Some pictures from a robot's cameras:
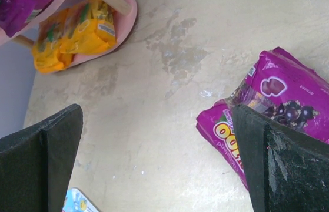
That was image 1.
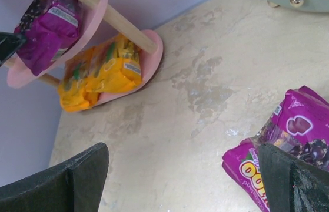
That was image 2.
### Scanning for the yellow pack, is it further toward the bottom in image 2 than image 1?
yes

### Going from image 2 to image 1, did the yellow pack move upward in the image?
yes

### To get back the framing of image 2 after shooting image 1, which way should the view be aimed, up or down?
up

